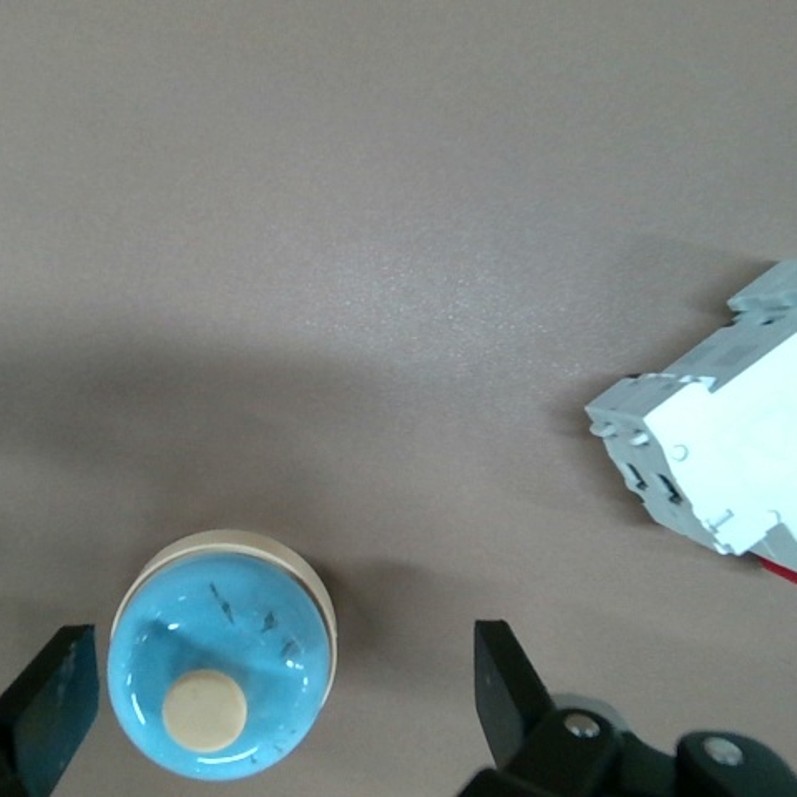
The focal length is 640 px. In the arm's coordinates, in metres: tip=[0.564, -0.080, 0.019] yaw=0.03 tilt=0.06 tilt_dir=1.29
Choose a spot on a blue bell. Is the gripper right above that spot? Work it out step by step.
Blue bell: pixel (221, 656)
Spot straight below the gripper: (285, 634)
Offset right in the image ≈ -0.015 m
Offset up in the image ≈ -0.002 m
Image right, in the arm's axes = (cos(yaw), sin(yaw)) = (cos(0.03), sin(0.03)) = (1.000, 0.030)
Image up, in the arm's axes = (-sin(yaw), cos(yaw)) = (-0.030, 1.000)
Move = offset right · image right + offset up · image up = -0.015 · (1.000, 0.030) + (-0.002) · (-0.030, 1.000) = (-0.015, -0.002) m
New position = tip + move = (0.564, -0.080) + (-0.015, -0.002) = (0.549, -0.082) m
Length of the move = √((-0.015)² + (-0.002)²) = 0.015 m
Lined up (within 0.02 m)? 0.015 < 0.02, so yes
